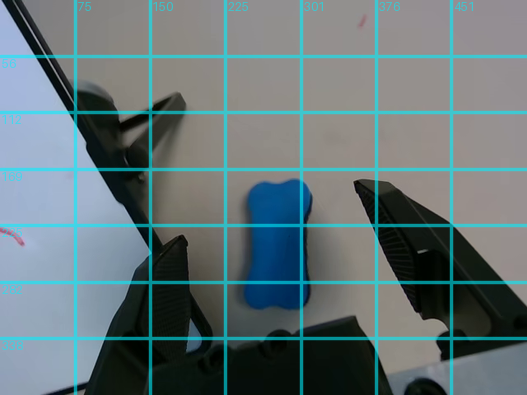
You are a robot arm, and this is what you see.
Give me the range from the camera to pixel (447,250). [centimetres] I'd estimate 7.6 centimeters.
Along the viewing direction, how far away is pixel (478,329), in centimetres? About 6.5 centimeters.
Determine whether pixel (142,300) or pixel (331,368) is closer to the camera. Pretty sure it's pixel (331,368).
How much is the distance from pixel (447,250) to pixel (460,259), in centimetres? Best guess: 0.4 centimeters.
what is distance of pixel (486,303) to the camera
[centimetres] I'd say 6.3 centimeters.
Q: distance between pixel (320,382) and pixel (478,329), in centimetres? Roughly 3.6 centimeters.
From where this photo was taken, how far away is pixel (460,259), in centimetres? I'd say 7.3 centimeters.
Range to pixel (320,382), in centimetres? 5.6 centimeters or so.
